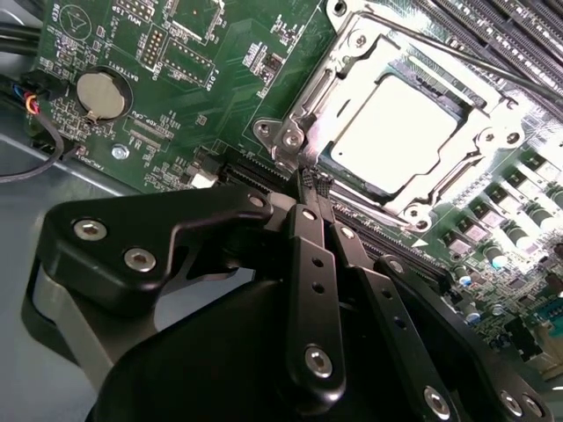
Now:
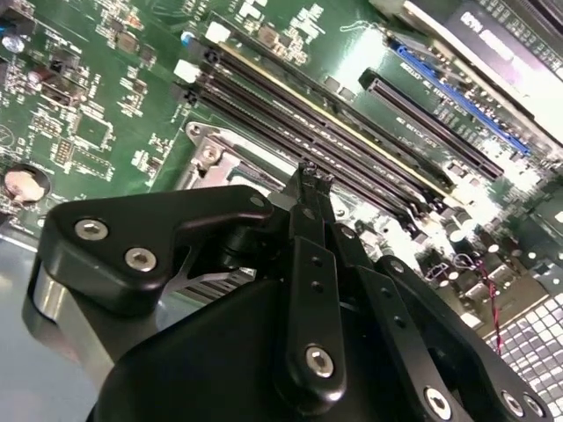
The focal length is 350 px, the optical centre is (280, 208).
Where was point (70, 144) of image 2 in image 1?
[164, 34]
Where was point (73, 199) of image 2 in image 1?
[159, 118]
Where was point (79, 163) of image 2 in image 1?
[173, 63]
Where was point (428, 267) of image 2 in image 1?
out of view
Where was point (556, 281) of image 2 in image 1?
out of view
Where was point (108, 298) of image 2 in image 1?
on the gripper
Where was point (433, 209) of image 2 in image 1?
out of view
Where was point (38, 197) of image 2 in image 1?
[116, 114]
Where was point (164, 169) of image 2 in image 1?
[285, 71]
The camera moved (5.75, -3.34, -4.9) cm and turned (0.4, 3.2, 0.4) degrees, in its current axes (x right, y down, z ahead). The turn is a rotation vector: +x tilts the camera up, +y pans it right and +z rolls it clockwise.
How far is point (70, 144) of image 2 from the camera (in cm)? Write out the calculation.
In image 1: (164, 34)
Lens distortion: small
Corrected for the turn = (164, 34) rotated by (-0.4, -3.2, -0.4) degrees = (141, 34)
Disparity in y = 34 - 144 = -110 px
Pixels from centre = 34 - 208 = -174 px
Depth = (focal length × move down - pixels from centre × move ahead) / disparity = (350 × (-3.34) - (-174) × (-4.9)) / (-110) = (-1169 - 852.6) / (-110) = -2021.6 / (-110) = 18.4 cm
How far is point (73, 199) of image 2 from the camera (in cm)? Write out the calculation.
In image 1: (159, 118)
Lens distortion: small
Corrected for the turn = (159, 118) rotated by (-0.4, -3.2, -0.4) degrees = (136, 120)
Disparity in y = 120 - 199 = -79 px
Pixels from centre = 120 - 208 = -88 px
Depth = (focal length × move down - pixels from centre × move ahead) / disparity = (350 × (-3.34) - (-88) × (-4.9)) / (-79) = (-1169 - 431.2) / (-79) = -1600.2 / (-79) = 20.3 cm
